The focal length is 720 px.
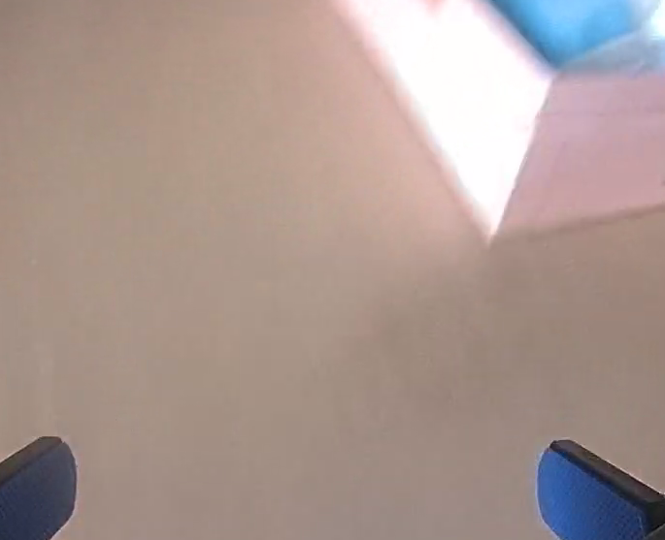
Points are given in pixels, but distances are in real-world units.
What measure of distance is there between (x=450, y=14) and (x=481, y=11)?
2.0 centimetres

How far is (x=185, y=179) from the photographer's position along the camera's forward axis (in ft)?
0.828

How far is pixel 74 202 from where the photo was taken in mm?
241

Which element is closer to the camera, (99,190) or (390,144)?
(99,190)

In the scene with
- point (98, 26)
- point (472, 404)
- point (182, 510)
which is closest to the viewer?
point (182, 510)

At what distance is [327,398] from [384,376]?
0.018 meters

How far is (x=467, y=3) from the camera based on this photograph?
0.223m

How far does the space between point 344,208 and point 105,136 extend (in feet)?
0.314

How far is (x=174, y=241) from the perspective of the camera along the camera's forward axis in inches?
9.20

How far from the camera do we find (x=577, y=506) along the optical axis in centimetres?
11.5

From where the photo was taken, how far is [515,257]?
24.3 centimetres

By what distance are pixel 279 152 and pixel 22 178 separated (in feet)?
0.312

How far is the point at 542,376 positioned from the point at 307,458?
7.6 centimetres

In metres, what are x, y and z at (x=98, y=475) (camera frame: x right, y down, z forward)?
(-0.062, 0.055, 0.182)

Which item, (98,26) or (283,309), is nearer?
(283,309)

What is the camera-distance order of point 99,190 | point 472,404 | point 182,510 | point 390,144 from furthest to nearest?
point 390,144, point 99,190, point 472,404, point 182,510

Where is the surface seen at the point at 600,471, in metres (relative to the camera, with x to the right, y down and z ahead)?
(0.044, 0.033, 0.110)

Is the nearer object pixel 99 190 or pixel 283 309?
pixel 283 309

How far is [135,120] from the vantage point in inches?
10.63

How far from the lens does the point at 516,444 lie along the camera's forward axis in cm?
19.9

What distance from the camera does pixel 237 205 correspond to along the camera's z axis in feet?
0.809

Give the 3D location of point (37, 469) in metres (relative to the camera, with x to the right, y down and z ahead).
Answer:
(-0.049, 0.033, 0.110)

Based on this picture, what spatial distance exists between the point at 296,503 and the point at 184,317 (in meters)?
0.067
